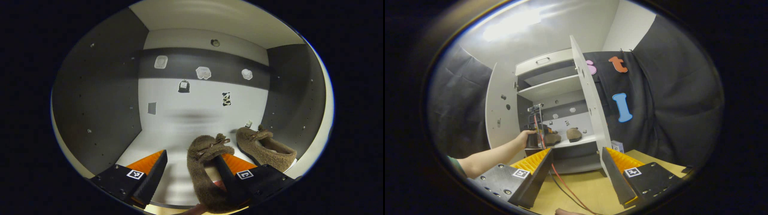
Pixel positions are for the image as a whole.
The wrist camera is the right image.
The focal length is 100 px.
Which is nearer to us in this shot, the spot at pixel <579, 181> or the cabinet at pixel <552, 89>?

The spot at pixel <579, 181>

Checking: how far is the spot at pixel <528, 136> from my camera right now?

Approximately 14.2 inches

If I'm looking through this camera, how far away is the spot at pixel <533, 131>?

Approximately 15.3 inches

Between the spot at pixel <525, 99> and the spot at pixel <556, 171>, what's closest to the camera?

The spot at pixel <556, 171>

